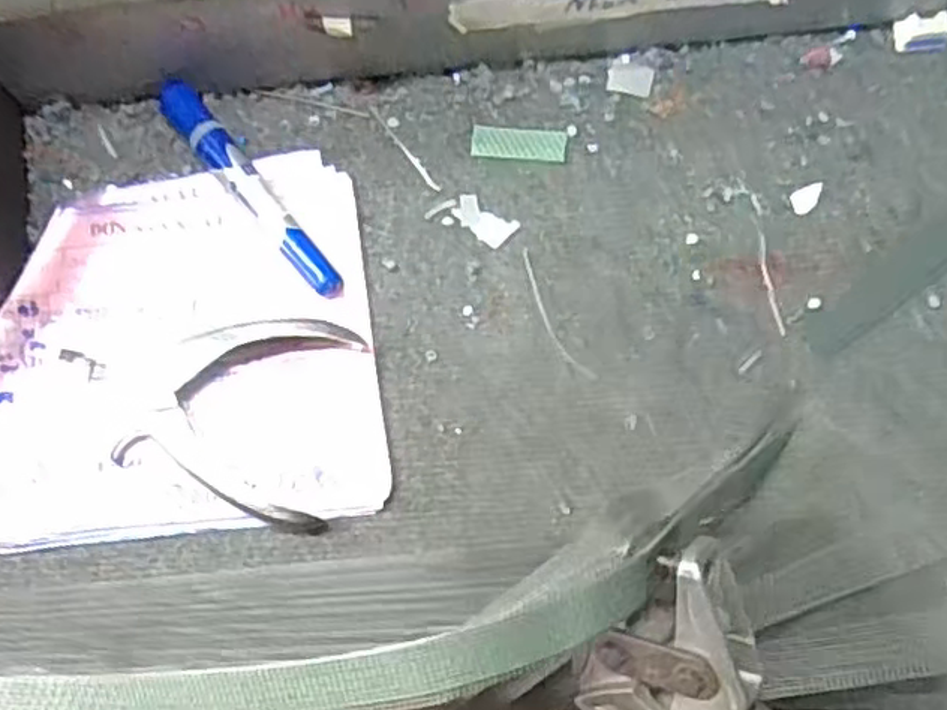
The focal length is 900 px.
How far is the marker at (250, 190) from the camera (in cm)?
44.7
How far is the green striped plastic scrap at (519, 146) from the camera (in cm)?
45.0
